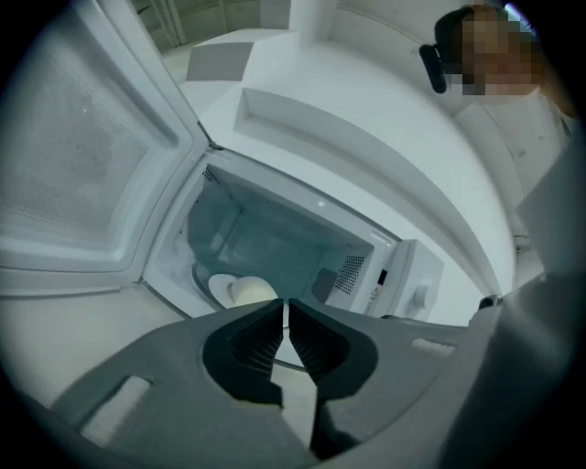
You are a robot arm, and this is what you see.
1. Find the distance between the pale round bun @ <248, 292> and the camera. (Unit: millimetres) Just the number.
193
2. how far the pale round bun @ <248, 292> from the spot at pixel <274, 244>
(Unit: millimetres) Just the number.
255
3. How much distance separates the camera from the spot at pixel <195, 185>? (Unit: millimetres) Just the number.
178
4. How much farther away does the spot at pixel <222, 138> sit than the spot at pixel <274, 244>? (Unit: millimetres) Just the number.
92
5. Is the spot at pixel <400, 155> or is the spot at pixel <370, 305> the farther one from the camera?
spot at pixel <400, 155>
